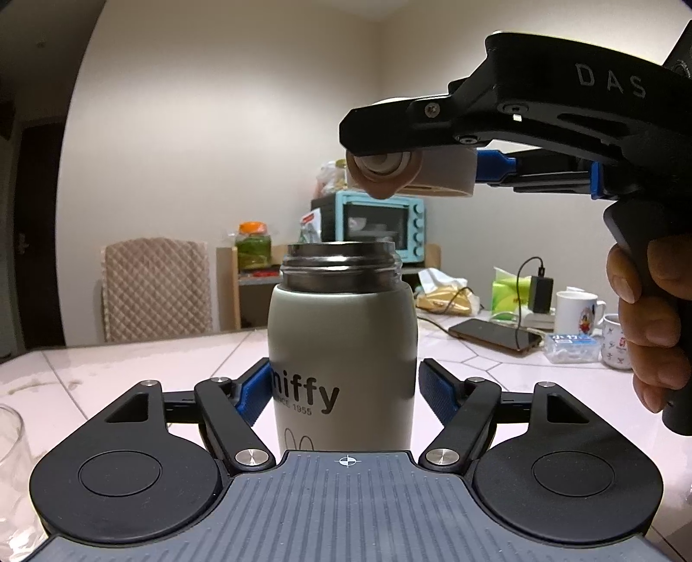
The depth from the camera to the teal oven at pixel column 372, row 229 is 1.242 meters.
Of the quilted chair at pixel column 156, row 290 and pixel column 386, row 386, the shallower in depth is pixel column 386, row 386.
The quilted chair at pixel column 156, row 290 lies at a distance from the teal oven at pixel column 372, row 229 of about 0.831 meters.
